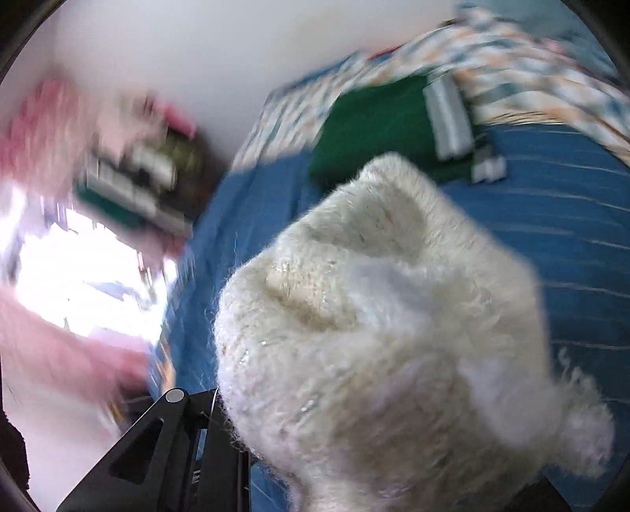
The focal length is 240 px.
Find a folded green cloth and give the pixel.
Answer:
[377, 126]

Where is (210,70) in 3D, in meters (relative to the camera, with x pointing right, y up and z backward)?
(-0.617, 1.129, -0.962)

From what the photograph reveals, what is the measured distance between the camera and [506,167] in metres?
0.265

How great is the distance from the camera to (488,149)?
272 millimetres

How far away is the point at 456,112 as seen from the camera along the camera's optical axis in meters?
0.273

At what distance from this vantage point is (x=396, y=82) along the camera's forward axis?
0.381 m

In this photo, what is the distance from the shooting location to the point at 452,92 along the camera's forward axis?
0.277m

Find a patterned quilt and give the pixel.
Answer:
(532, 67)

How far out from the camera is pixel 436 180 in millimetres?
355

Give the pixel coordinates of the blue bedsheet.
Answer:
(571,236)

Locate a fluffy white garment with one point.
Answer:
(377,315)

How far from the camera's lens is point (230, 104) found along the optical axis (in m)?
1.241

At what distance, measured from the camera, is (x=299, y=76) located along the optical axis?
93.9 cm
